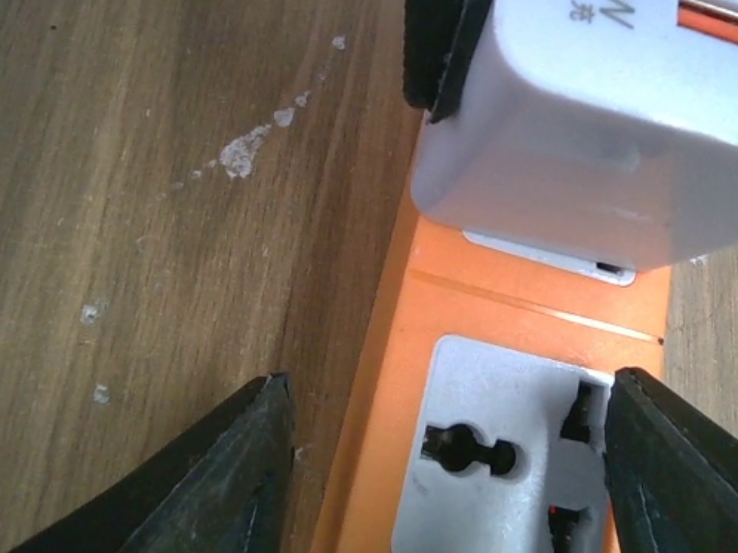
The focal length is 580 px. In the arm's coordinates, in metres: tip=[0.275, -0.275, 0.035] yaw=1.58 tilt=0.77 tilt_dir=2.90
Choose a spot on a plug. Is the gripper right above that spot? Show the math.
Plug: at (692, 79)
Where the gripper would land: (447, 411)
Error right in the image: about 0.012 m
Error up in the image: about 0.032 m
Image right, in the arm's axes = (cos(yaw), sin(yaw)) = (cos(1.58), sin(1.58)) = (-0.009, 1.000)
Image up, in the arm's axes = (-sin(yaw), cos(yaw)) = (-1.000, -0.009)
Move = error right * image right + error up * image up = 0.012 * (-0.009, 1.000) + 0.032 * (-1.000, -0.009) = (-0.032, 0.012) m
Target = tip + move = (0.275, -0.275) + (-0.032, 0.012) = (0.243, -0.263) m
Length of the move = sqrt((-0.032)^2 + 0.012^2) = 0.034 m
Lined up (within 0.02 m)? 0.034 >= 0.02, so no
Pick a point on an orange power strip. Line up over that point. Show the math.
Orange power strip: at (446, 285)
Where the gripper would land: (447, 411)
Error right in the image: about -0.001 m
Error up in the image: about 0.020 m
Image right, in the arm's axes = (cos(yaw), sin(yaw)) = (cos(1.58), sin(1.58)) = (-0.009, 1.000)
Image up, in the arm's axes = (-sin(yaw), cos(yaw)) = (-1.000, -0.009)
Move = error right * image right + error up * image up = -0.001 * (-0.009, 1.000) + 0.020 * (-1.000, -0.009) = (-0.020, -0.001) m
Target = tip + move = (0.275, -0.275) + (-0.020, -0.001) = (0.255, -0.276) m
Length of the move = sqrt((-0.020)^2 + (-0.001)^2) = 0.02002 m
Lined up already (within 0.02 m)? 0.02002 >= 0.02, so no
